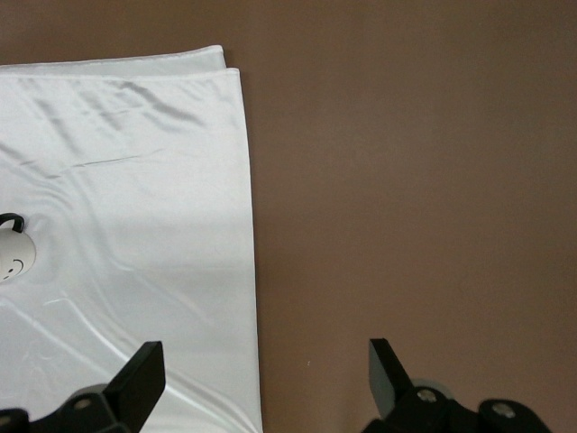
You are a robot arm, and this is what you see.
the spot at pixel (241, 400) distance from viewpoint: 26 inches
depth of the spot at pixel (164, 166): 24 inches
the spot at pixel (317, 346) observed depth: 25 inches
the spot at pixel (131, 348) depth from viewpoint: 25 inches
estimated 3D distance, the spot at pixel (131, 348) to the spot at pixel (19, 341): 8 inches
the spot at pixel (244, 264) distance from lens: 25 inches
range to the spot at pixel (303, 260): 25 inches
